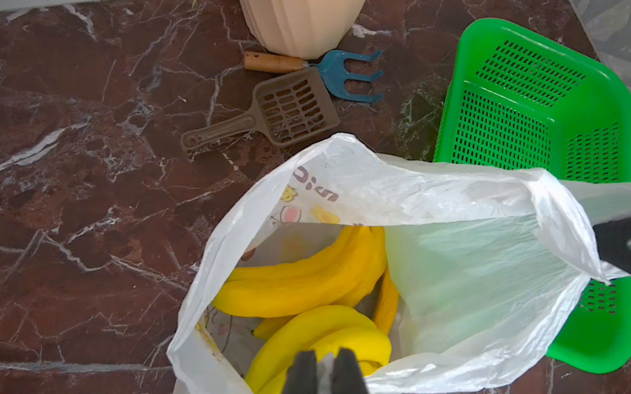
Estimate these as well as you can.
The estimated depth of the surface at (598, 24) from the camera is 65.4 centimeters.
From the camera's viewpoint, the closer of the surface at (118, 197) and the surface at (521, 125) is the surface at (118, 197).
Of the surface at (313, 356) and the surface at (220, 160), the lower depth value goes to the surface at (313, 356).
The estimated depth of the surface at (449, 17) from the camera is 56.4 centimeters.
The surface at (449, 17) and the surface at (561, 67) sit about 18.8 centimeters from each other.
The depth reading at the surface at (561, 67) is 47.3 centimeters.
